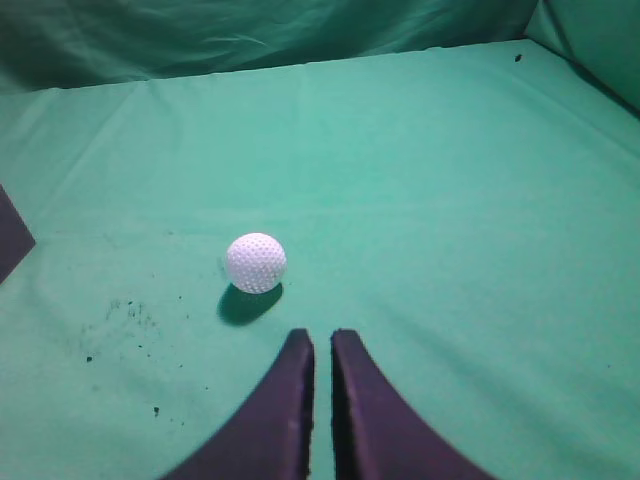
Can you tell if the spot at pixel (576, 287) is closer to the camera than the spot at pixel (407, 130)? Format: JSON Answer: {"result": true}
How far from the spot at pixel (576, 287) is the ball at pixel (256, 263) (millimeters)? Format: JSON Answer: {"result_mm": 196}
camera to the spot at pixel (188, 229) distance pls
[millimeters] Format: JSON Answer: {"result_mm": 397}
